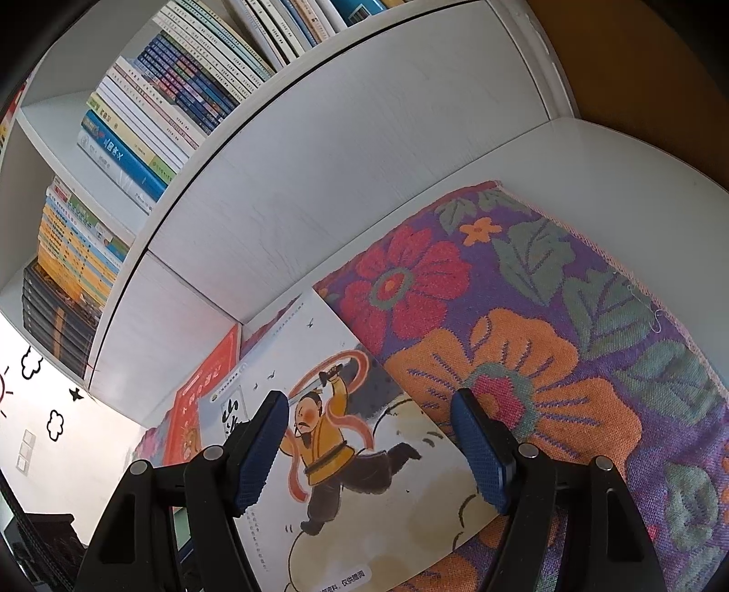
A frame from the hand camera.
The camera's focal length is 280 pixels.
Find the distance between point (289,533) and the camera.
118 millimeters

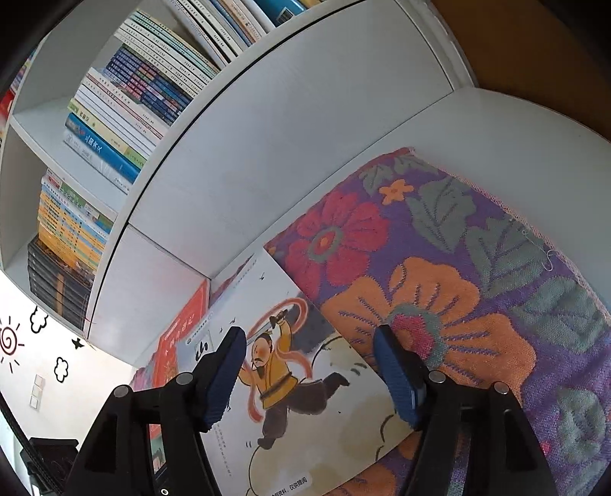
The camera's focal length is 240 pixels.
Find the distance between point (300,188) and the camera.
294 millimeters

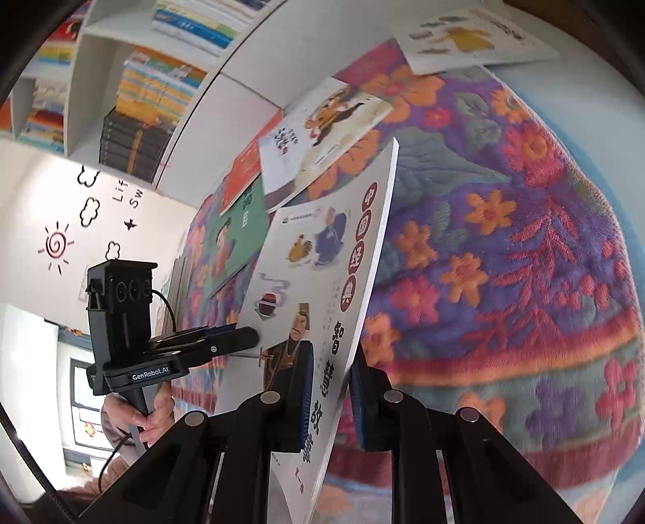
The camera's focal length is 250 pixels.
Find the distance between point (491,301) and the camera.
98 millimeters

